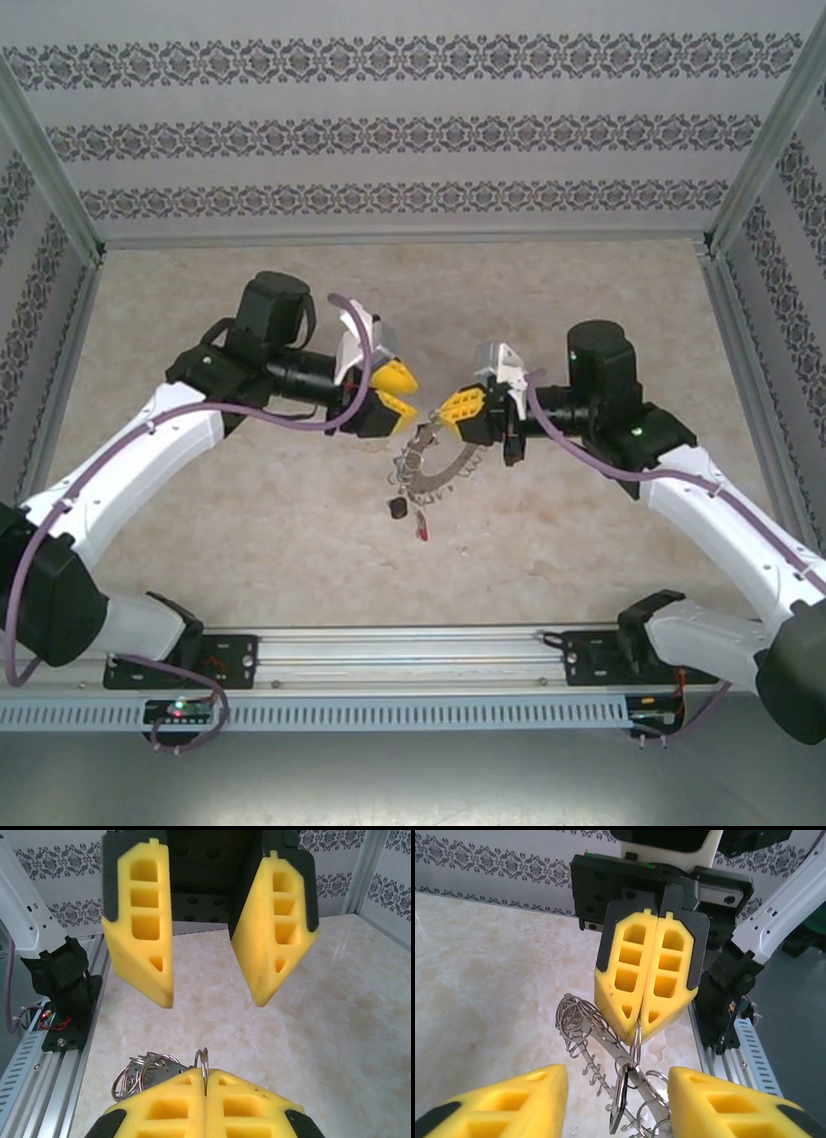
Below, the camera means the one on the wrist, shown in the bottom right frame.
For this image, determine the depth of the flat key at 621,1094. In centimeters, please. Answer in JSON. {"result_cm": 12.2}
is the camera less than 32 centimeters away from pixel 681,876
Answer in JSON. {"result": true}
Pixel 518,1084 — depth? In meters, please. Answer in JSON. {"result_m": 0.074}
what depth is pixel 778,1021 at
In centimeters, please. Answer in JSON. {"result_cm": 51.9}
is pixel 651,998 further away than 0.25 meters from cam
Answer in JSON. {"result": false}
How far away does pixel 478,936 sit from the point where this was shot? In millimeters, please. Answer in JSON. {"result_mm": 535}
